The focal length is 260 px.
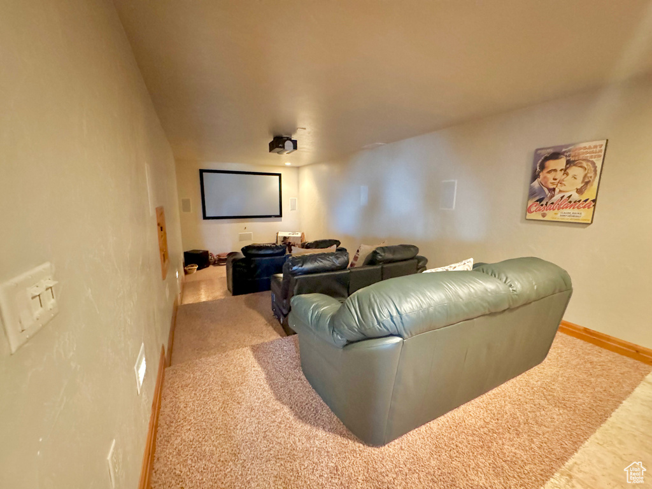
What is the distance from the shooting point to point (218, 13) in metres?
1.31

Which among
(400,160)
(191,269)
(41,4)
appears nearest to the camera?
(41,4)

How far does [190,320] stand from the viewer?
299 cm

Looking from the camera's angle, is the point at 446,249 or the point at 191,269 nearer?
the point at 446,249

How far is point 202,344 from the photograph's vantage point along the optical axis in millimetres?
2502

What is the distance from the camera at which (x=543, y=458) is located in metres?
1.32

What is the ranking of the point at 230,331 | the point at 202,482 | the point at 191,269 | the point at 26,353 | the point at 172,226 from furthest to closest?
the point at 191,269
the point at 172,226
the point at 230,331
the point at 202,482
the point at 26,353

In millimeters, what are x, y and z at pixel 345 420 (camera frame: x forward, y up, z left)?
(1458, -1005, -111)

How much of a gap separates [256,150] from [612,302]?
5156 mm

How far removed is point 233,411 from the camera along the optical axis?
1586mm

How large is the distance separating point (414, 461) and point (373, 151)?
439 centimetres

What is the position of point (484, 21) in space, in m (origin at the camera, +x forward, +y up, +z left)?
(1.38, 1.21, -0.86)

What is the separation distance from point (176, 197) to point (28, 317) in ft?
16.3

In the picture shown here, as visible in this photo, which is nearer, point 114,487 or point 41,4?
point 41,4

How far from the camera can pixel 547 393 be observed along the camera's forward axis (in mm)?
1751

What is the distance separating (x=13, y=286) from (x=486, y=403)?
7.29 feet

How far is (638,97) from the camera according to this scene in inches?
79.6

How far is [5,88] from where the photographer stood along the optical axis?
0.44m

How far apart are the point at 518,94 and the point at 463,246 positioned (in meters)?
1.68

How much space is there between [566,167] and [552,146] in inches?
9.7

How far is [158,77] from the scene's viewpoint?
1.94 m

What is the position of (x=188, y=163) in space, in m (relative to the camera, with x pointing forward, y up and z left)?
(5.98, 1.89, 3.21)

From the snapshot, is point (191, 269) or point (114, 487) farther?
point (191, 269)
